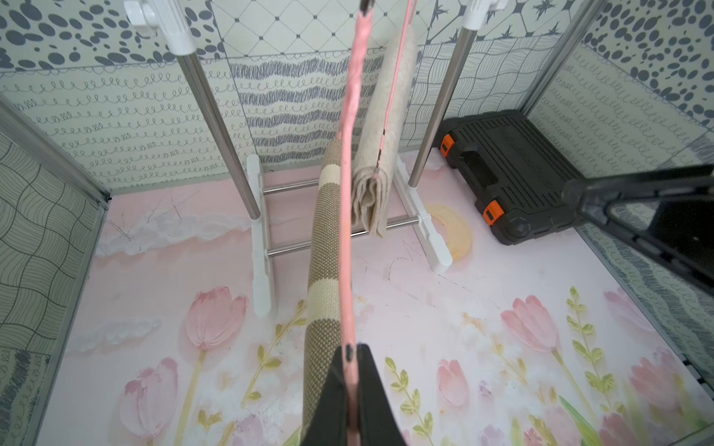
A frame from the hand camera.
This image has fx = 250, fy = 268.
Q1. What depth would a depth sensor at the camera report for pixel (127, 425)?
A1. 38.7 cm.

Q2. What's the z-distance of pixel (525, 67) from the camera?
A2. 67.5 cm.

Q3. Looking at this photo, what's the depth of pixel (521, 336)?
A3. 48.9 cm.

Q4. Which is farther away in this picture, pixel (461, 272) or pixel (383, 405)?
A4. Pixel (461, 272).

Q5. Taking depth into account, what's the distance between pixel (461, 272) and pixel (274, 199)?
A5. 47.1 cm.

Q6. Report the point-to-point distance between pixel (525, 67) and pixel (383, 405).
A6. 87.3 cm.

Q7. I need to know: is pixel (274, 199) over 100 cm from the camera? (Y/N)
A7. N.

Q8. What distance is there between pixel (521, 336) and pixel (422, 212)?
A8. 29.7 cm.

